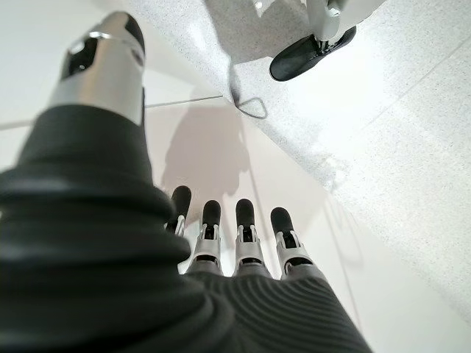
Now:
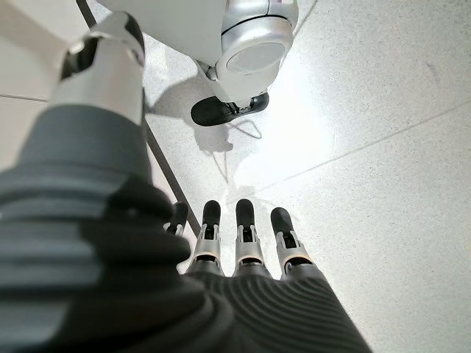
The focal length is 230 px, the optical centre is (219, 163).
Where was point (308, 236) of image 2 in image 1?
[444, 146]
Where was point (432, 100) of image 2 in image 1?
out of view
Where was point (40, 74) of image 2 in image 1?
[176, 82]
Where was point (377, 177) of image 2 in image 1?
out of view
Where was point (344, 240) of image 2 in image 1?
out of view
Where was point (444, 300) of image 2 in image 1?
out of view
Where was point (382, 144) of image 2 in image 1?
out of view
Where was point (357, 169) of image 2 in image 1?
out of view
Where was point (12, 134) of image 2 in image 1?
[202, 131]
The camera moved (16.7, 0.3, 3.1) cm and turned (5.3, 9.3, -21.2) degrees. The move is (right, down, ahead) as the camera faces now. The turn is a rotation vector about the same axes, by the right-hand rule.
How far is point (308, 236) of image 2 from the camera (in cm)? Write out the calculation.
In image 1: (444, 146)
Lens distortion: too large to triangulate
Depth ≈ 57.1 cm
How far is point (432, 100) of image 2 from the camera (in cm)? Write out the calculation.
In image 1: out of view, so can't triangulate
Depth ≈ 50.7 cm
